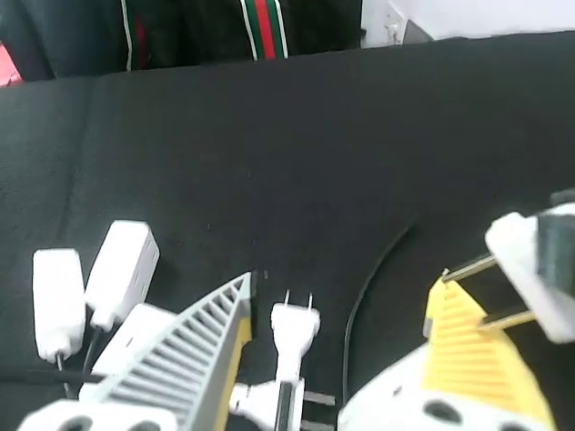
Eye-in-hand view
Could you estimate how far the surface at (403, 76) is from the camera in cm? Leave out the unit. Answer: 39.7
Report the depth value at the surface at (499, 329). (Unit: cm) Leave out the unit. Answer: 9.7
Check: the surface at (505, 61) nearer than 83 cm to camera? Yes or no? Answer: Yes
Which is the more distant of the surface at (211, 340) and the surface at (308, 254)? Answer: surface at (308, 254)
what's the real distance the surface at (403, 76) to the surface at (277, 147)
(Unit: cm) Leave out the unit. Answer: 16.1
need distance the surface at (505, 61) to the surface at (67, 248)
(Unit: cm) Leave out the unit. Answer: 42.7
Give me the range from the camera to the surface at (67, 248). (Unit: cm) Leave out the unit. Answer: 25.1
